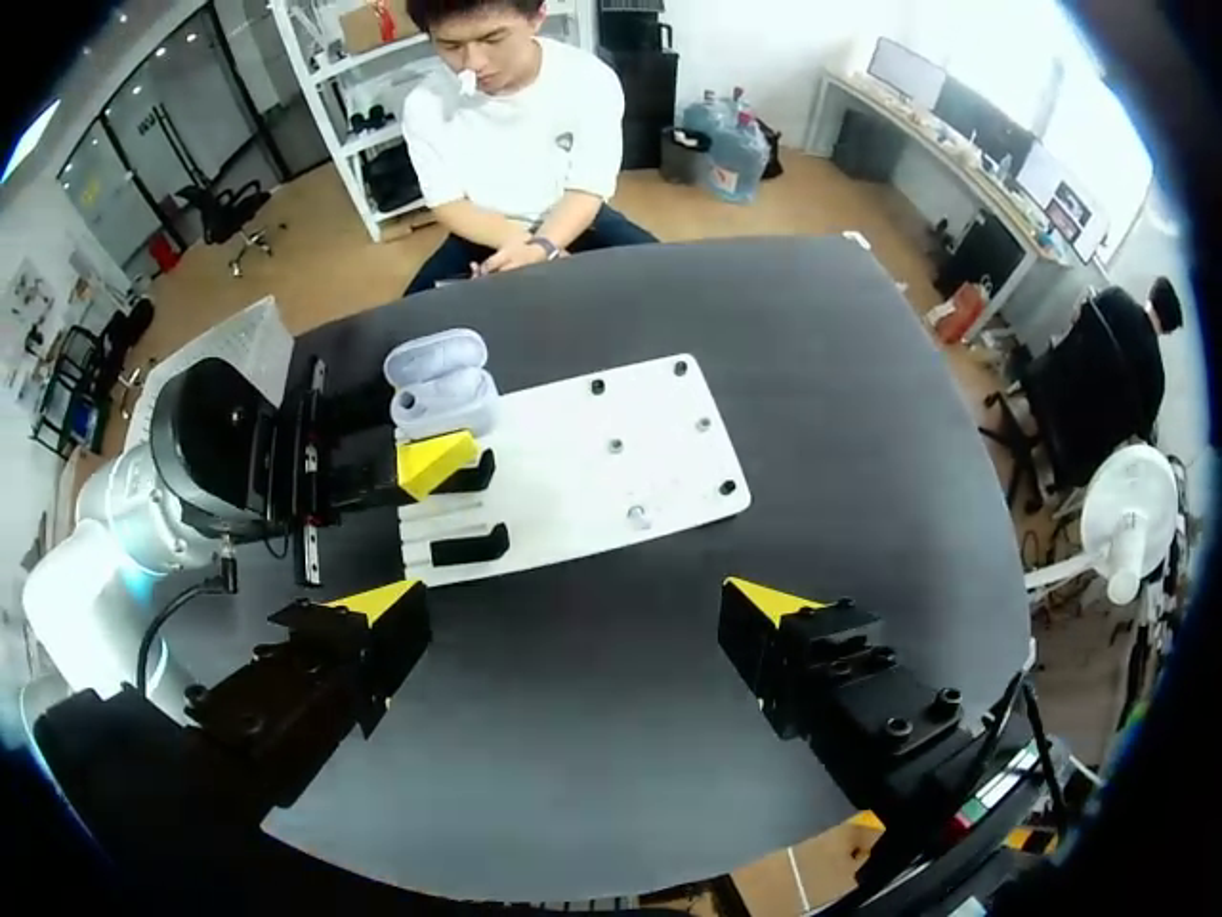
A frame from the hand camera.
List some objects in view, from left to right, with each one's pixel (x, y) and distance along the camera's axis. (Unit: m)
1. white plastic board: [254, 341]; 0.338 m
2. white plastic board: [615, 459]; 0.341 m
3. blue water jug: [705, 117]; 1.454 m
4. blue water jug: [739, 155]; 1.418 m

